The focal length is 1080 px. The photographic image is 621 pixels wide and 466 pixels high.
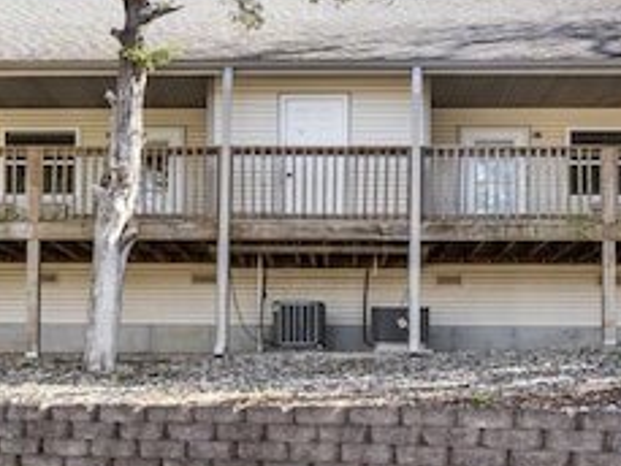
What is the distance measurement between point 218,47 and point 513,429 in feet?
29.0

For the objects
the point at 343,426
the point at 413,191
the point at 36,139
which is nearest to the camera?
the point at 343,426

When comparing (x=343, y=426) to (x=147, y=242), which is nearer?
(x=343, y=426)

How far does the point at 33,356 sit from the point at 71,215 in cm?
188

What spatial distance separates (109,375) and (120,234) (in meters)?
1.65

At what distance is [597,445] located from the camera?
704cm

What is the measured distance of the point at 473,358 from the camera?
12.2m

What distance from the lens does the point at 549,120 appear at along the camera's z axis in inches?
626

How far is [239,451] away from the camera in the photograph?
7868 millimetres

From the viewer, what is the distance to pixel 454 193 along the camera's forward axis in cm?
1422

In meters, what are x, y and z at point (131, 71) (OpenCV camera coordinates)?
(-2.04, -1.85, 12.26)

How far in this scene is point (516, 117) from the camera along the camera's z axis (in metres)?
16.0

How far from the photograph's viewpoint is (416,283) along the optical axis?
1352 centimetres

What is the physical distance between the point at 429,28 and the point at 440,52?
5.16 ft

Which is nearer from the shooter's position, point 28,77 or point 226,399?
point 226,399

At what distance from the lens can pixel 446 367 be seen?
36.9 feet

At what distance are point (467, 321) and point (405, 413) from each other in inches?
332

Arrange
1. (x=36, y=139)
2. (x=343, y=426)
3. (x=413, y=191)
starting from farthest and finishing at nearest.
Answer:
1. (x=36, y=139)
2. (x=413, y=191)
3. (x=343, y=426)

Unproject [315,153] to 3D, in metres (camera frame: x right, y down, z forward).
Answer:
(0.07, -1.04, 13.85)

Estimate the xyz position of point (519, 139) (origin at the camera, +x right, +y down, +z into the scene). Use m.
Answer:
(3.14, -1.41, 16.00)

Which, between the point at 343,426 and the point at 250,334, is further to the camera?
the point at 250,334

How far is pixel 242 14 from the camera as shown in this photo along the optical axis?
1399cm

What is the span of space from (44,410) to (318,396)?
2151mm
